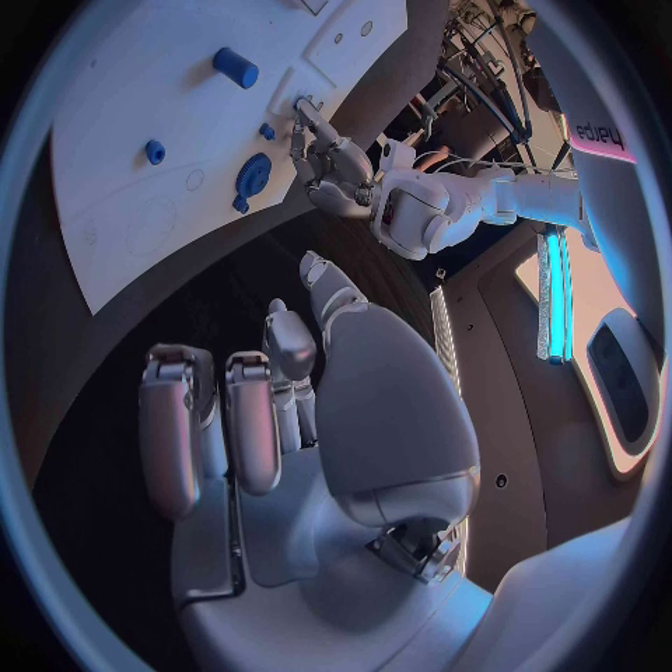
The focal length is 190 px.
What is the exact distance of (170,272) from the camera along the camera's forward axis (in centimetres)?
21.8

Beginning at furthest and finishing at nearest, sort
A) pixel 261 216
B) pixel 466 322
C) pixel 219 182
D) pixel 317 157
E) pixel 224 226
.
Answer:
pixel 466 322
pixel 261 216
pixel 224 226
pixel 317 157
pixel 219 182

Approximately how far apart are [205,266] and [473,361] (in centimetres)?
204.2

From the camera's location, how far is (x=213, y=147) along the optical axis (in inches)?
5.32

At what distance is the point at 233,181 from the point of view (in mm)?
204

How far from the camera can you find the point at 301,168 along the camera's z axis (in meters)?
0.239

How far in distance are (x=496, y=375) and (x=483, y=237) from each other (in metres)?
1.894

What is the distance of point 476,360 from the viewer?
4.895ft

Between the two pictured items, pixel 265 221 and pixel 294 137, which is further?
pixel 265 221

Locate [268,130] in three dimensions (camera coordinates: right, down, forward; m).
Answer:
(-0.076, -0.199, 0.170)

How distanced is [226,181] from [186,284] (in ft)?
0.610

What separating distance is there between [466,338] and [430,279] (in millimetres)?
1408

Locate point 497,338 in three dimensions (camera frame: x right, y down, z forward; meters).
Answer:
(1.610, 0.018, 1.403)

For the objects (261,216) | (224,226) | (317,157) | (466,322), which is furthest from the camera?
(466,322)

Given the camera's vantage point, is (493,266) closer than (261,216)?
No

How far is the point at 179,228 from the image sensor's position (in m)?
0.175

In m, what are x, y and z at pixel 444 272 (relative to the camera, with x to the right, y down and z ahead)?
(1.872, -0.838, 2.720)

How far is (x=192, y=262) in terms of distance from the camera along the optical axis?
263 mm

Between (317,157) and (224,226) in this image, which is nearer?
(317,157)

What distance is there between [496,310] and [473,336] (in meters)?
0.370

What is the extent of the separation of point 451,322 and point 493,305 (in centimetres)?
54.5

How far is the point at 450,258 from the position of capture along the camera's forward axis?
8.474ft

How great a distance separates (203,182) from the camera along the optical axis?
0.160 meters
